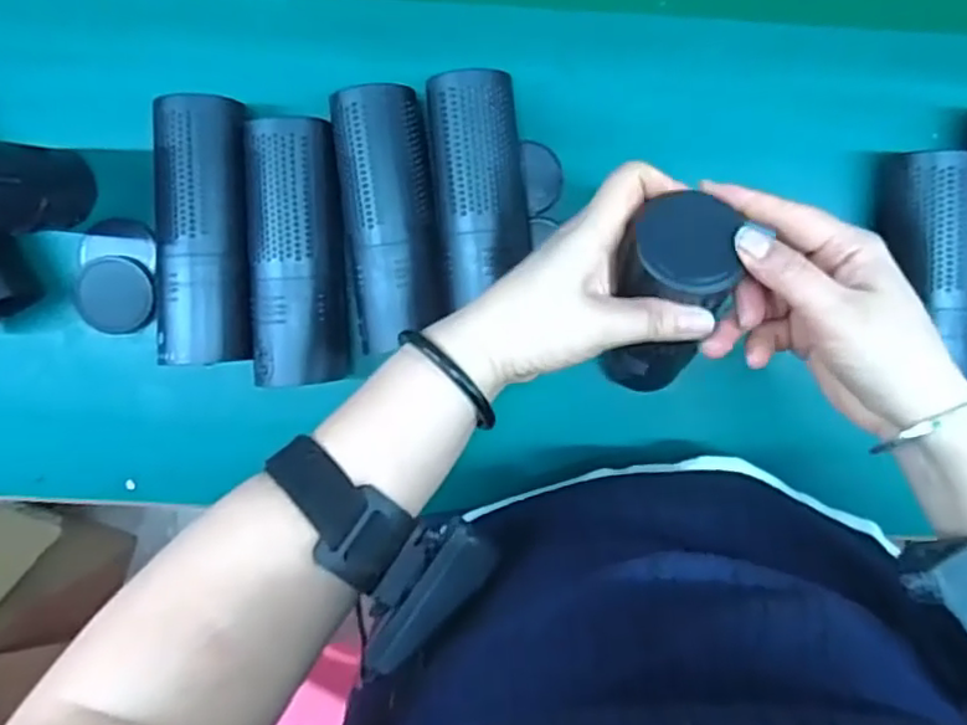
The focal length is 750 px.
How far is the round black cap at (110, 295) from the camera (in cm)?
50.0
